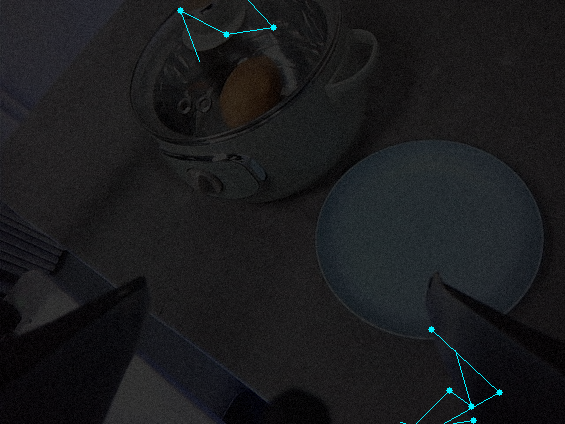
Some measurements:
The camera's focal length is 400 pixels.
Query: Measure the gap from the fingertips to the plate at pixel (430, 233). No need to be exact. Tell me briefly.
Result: 29 centimetres, roughly.
